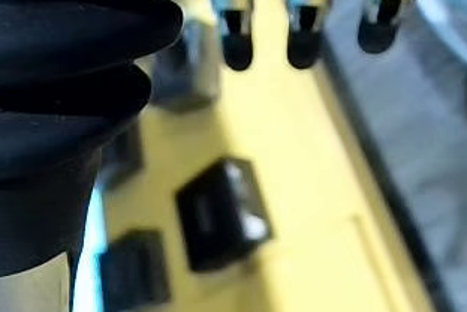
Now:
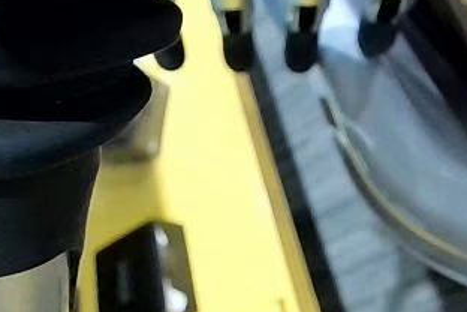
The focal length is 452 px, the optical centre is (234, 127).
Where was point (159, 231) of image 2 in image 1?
[230, 167]
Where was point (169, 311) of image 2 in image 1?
[249, 237]
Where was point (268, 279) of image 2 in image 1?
[342, 199]
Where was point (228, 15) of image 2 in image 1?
on the gripper
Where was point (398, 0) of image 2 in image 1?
on the gripper
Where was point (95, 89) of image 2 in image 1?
on the gripper
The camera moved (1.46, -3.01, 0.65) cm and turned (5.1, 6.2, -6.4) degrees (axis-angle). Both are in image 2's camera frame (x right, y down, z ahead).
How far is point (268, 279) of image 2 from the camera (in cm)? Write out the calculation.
Match in image 1: (342, 199)
Lens distortion: small
Without the rotation = (342, 199) rotated by (-5.1, -6.2, 6.4) degrees = (282, 248)
Shift in y = 248 - 279 = -31 px
Pixels from centre = 248 - 127 = 121 px
Depth = (focal length · move down - pixels from centre · move ahead) / shift = (452 · (-3.01) - 121 · 0.65) / (-31) = (-1360.52 - 78.65) / (-31) = -1439.17 / (-31) = 46.4 cm
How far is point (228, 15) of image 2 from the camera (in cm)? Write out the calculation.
Match in image 1: it moves with the camera, so can't triangulate
Depth ≈ 13.8 cm
